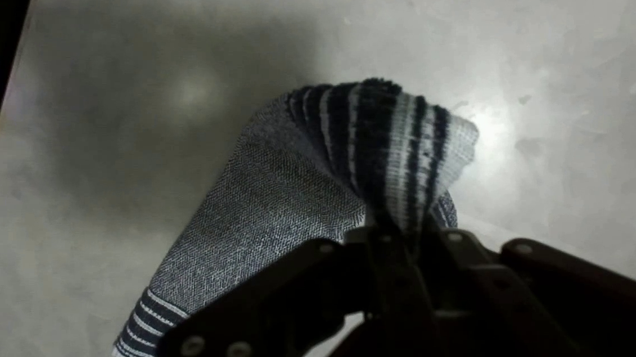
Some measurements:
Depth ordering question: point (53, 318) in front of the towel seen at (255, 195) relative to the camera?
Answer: No.
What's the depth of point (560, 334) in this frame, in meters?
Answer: 0.079 m from the camera.
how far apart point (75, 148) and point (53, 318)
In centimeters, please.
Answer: That's roughly 23.7 cm.
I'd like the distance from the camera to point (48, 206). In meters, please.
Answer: Roughly 0.520 m.
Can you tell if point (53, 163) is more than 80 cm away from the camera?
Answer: No.
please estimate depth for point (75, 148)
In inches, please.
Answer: I'd say 19.6 in.
